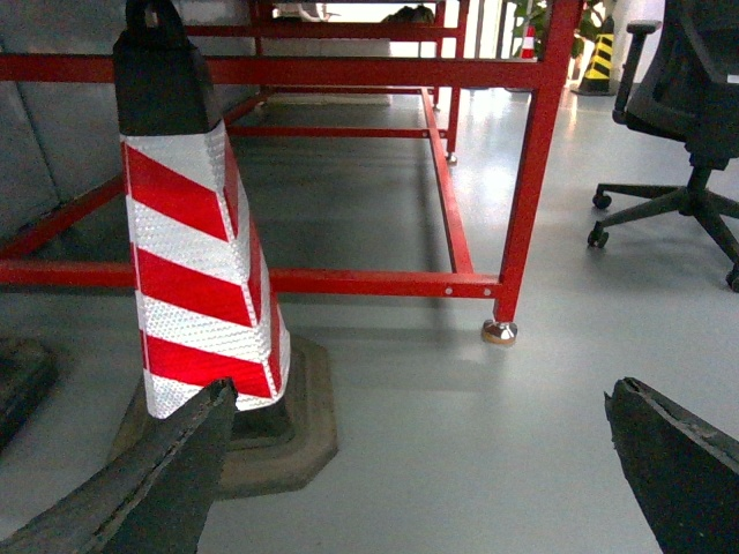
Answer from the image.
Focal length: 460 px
camera distance the surface at 335,350 minus the surface at 206,197 (inches): 17.1
farther of the surface at 67,522 and the office chair seen at 693,128: office chair seen at 693,128
viewer distance to the surface at 168,257 (inches): 24.0
range to the surface at 208,364 (inches): 26.9
distance camera to the surface at 116,504 (inches): 2.5
